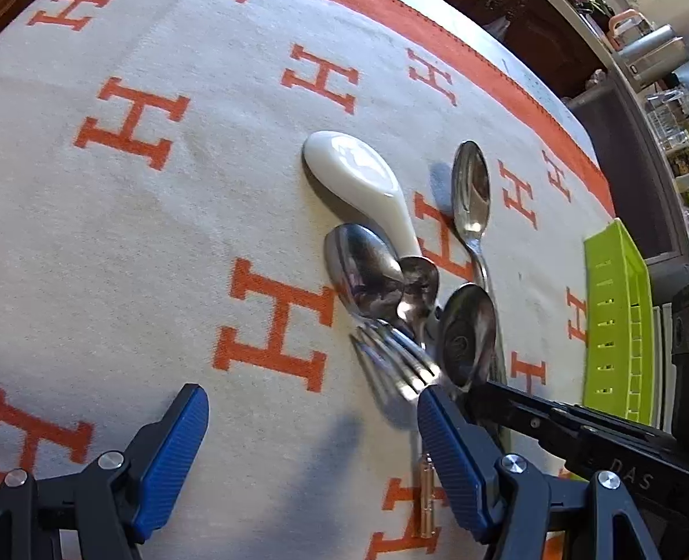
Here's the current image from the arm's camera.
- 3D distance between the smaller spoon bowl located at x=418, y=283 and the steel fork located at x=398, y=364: 38 mm
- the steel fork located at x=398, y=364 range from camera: 156 mm
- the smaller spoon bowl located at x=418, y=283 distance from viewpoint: 163 mm
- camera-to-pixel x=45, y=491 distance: 51 mm
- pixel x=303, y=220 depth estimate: 158 mm
